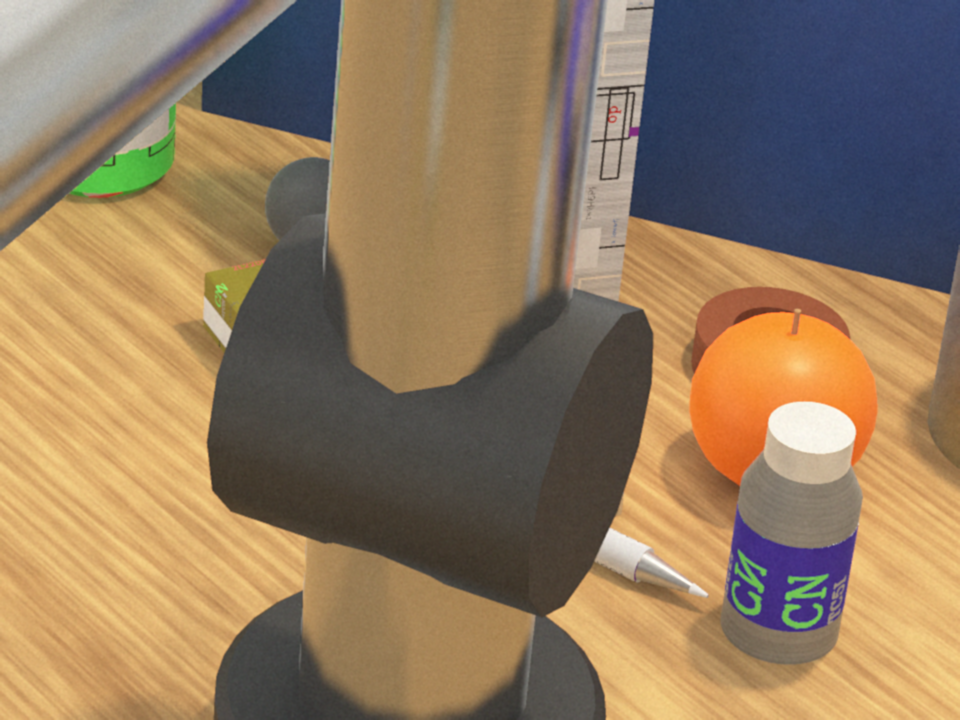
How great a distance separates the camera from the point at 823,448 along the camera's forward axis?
111.6 centimetres

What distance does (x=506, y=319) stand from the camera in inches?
37.71

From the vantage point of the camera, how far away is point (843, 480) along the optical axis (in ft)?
3.70

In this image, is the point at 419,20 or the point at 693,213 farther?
the point at 693,213

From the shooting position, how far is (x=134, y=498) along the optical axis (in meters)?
1.21

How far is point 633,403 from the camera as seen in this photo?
3.362ft

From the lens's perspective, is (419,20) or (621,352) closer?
(419,20)

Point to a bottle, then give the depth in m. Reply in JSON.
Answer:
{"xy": [794, 538], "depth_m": 1.127}

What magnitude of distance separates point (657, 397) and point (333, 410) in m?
0.33

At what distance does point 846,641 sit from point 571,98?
1.039 feet

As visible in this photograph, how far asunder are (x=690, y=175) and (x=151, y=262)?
0.748ft

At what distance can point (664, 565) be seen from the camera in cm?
118.2

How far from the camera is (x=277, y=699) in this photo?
3.512ft

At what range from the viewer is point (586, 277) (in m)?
1.32

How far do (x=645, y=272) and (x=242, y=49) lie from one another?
20.4cm

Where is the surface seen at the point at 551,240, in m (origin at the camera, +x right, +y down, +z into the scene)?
(0.021, -0.035, 0.954)

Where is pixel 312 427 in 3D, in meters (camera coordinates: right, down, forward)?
(-0.050, 0.020, 0.978)

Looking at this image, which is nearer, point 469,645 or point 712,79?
point 469,645
